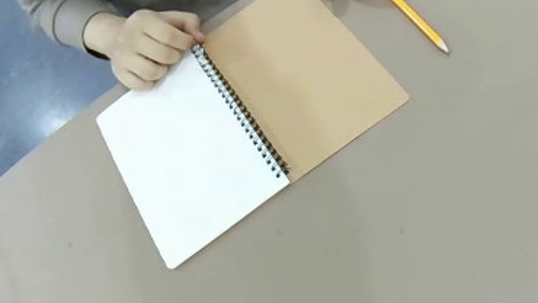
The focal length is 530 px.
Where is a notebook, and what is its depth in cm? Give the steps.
Location: (279, 88)
Edges: (131, 194), (353, 35)
Apparent size = sqrt((353 - 131)^2 + (194 - 35)^2) = 273 px
Actual size: about 27.6 cm
Distance from the camera = focal length * actual size / apparent size = 530 * 27.6 / 273 = 53.6 cm
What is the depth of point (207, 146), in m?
0.505
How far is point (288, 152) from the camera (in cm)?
48.8
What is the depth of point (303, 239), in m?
0.459
